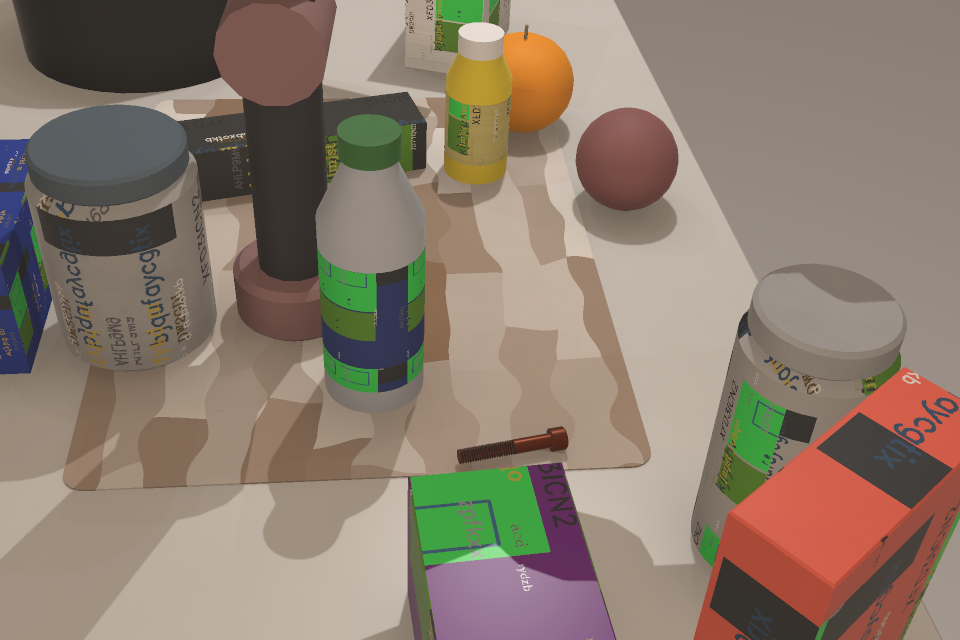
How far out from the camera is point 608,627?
1.354ft

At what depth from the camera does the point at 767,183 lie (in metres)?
2.41

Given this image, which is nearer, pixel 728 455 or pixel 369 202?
pixel 728 455

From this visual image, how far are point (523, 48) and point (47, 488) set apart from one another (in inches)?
17.40

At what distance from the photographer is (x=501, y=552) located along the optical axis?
1.435 ft

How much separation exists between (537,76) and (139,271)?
13.39 inches

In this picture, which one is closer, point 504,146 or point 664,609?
point 664,609

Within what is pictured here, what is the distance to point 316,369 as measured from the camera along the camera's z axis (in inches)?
24.72

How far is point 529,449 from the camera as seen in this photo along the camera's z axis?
578 mm

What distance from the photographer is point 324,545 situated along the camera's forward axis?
0.53 m

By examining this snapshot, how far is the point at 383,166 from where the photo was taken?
1.714 feet

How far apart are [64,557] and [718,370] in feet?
1.18

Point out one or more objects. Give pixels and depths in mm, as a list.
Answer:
- jar (121, 235): 558 mm
- bolt (516, 446): 576 mm

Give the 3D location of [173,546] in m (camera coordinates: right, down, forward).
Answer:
(-0.144, 0.106, 0.529)

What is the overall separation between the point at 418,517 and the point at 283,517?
121 millimetres

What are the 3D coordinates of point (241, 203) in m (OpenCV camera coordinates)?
(-0.159, -0.078, 0.752)

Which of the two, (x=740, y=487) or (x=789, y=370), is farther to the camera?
(x=740, y=487)

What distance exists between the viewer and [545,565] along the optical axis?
17.06 inches
